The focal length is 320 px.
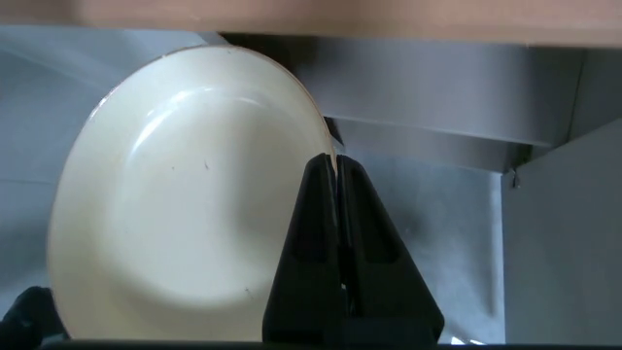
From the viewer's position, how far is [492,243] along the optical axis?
81.8 centimetres

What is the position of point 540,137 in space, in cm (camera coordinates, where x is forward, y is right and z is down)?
(44.9, 32.9, -5.4)

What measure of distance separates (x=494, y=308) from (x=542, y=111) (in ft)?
1.992

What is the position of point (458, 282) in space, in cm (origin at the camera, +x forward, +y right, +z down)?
(86.7, 40.6, 29.6)

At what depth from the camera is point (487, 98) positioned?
1.555ft

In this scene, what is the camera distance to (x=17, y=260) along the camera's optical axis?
56.1 cm

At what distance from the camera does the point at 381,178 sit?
916mm

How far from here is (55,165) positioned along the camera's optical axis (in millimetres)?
560

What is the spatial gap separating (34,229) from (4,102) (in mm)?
237

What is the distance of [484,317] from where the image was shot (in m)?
0.840

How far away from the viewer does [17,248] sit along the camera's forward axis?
55.9 centimetres

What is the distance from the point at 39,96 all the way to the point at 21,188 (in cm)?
16.0

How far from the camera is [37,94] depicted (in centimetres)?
50.3

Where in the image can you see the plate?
(185, 185)
